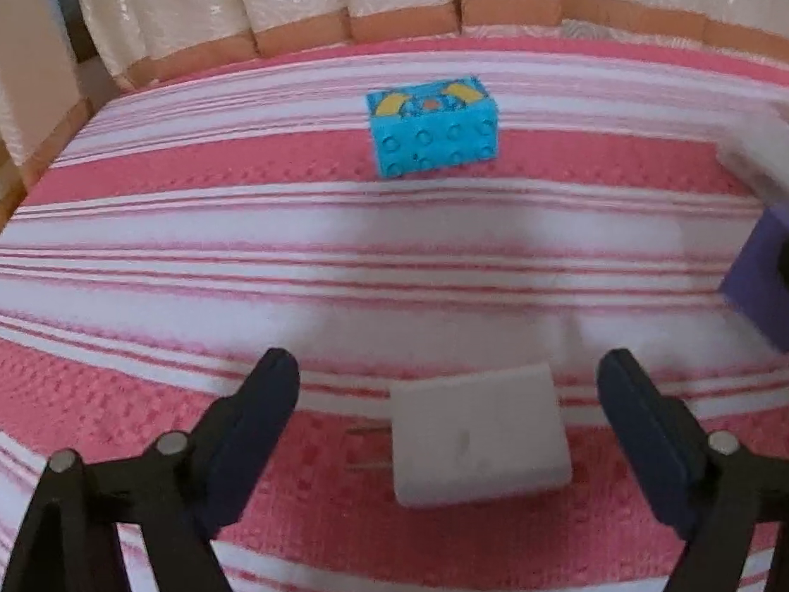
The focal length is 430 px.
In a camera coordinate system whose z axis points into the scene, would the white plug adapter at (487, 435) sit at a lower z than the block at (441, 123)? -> yes
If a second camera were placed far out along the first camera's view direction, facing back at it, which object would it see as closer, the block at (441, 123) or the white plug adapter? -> the block
